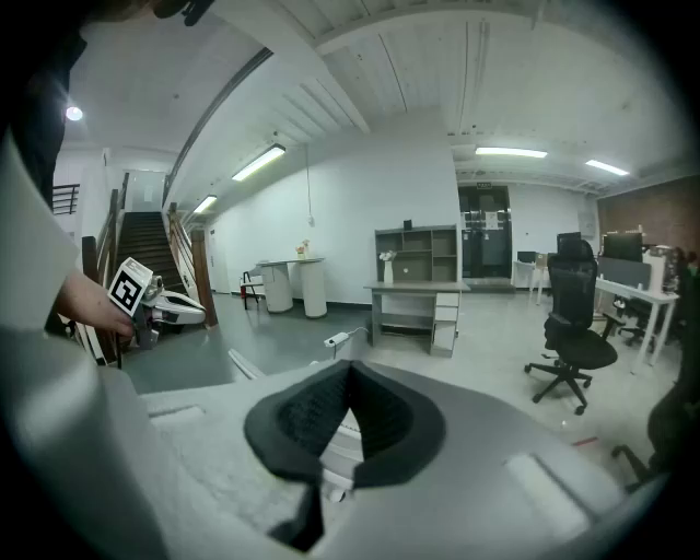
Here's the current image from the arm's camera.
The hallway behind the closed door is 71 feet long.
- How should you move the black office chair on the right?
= Roll it gently by its backrest.
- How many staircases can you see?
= I can see one staircase.
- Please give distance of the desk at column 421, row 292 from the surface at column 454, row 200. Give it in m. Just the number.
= 1.2
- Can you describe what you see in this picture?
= I see a bright indoor office space with white walls, a staircase on the left, a desk with shelves in the middle and a black office chair on the right, while a person's hand holds a device with a black-and-white marker on it.
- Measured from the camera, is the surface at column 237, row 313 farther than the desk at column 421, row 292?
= Yes.
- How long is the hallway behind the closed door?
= The hallway is 71 feet long.
